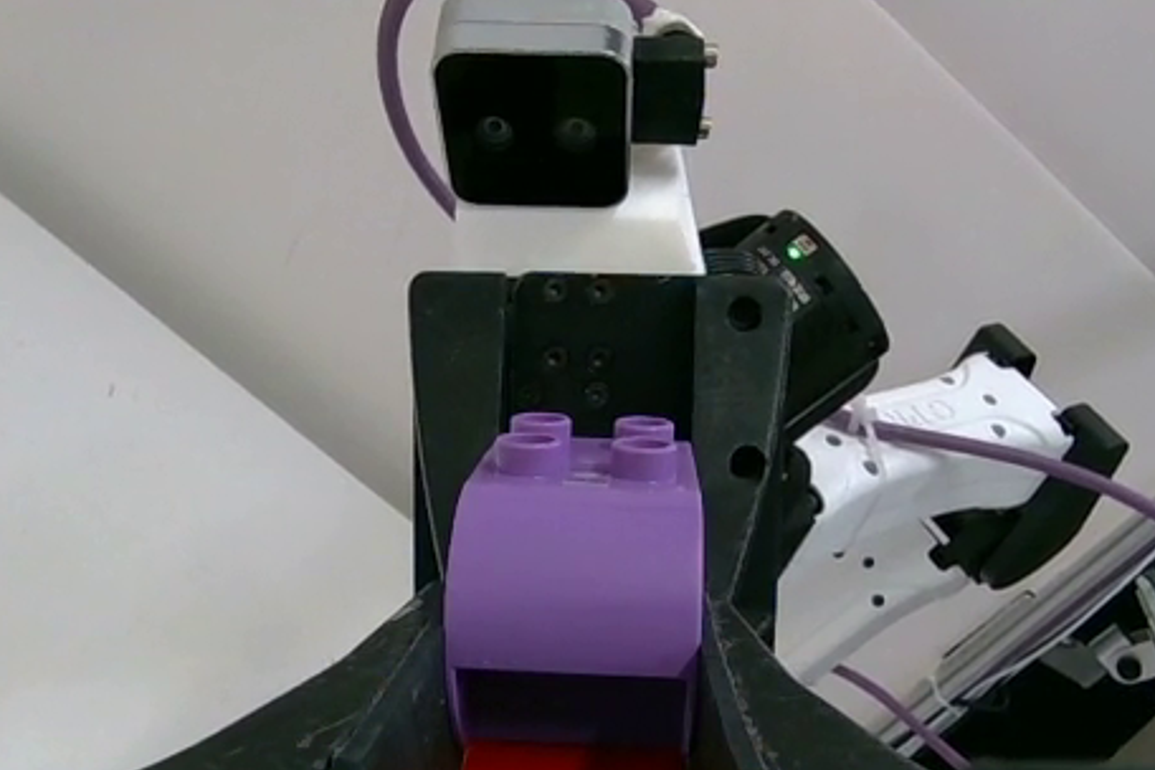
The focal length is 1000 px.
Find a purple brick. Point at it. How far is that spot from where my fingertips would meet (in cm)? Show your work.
Where the fingertips would meet: pixel (574, 614), depth ≈ 14.9 cm
Purple brick: pixel (578, 533), depth ≈ 12.6 cm
Forward = object depth − fingertip depth = 12.6 − 14.9 = -2.3 cm
Right of the fingertips ≈ 0.1 cm
Down from the fingertips ≈ -1.3 cm
Total distance = √(forward² + right² + down²) = √((-2.3)² + 0.1² + (-1.3)²) = 2.6 cm
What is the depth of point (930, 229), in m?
0.75
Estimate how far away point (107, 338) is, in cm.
76.7
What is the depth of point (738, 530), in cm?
19.3
